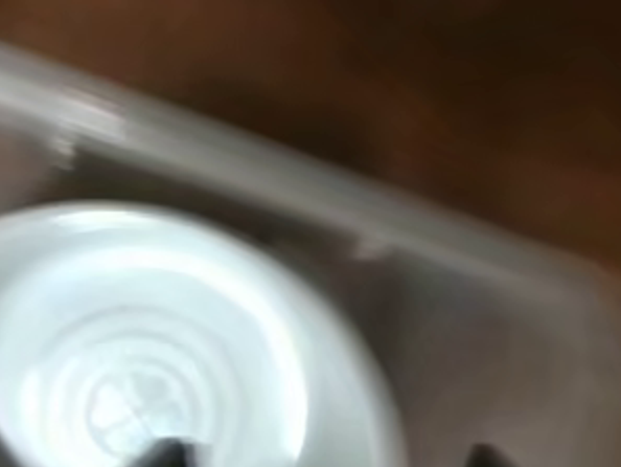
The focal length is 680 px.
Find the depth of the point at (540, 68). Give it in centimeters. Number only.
20.9

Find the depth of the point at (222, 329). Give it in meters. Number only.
0.199

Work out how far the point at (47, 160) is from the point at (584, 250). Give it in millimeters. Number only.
167

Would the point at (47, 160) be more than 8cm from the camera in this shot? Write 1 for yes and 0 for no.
1

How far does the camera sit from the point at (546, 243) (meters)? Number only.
0.214

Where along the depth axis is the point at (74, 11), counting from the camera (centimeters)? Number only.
19.5

